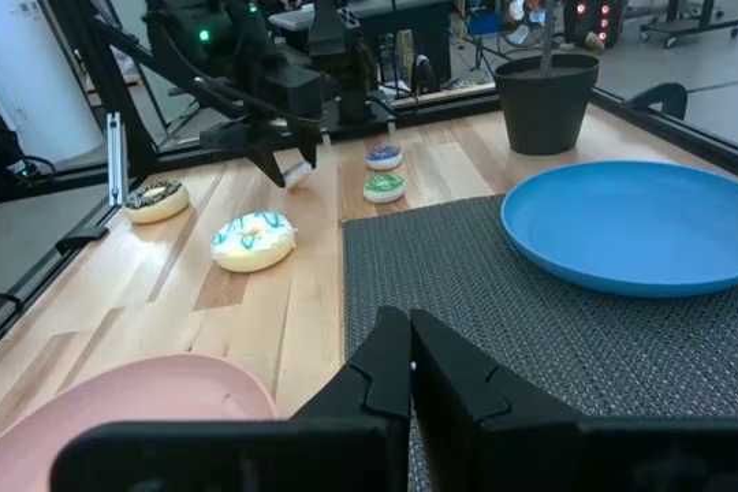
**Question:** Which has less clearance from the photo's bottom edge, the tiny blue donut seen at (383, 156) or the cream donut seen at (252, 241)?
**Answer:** the cream donut

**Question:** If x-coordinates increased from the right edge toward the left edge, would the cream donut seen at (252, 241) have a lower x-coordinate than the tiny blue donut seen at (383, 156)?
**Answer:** no

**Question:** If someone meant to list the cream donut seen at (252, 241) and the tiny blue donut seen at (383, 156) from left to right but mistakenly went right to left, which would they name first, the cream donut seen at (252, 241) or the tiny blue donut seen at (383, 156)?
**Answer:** the tiny blue donut

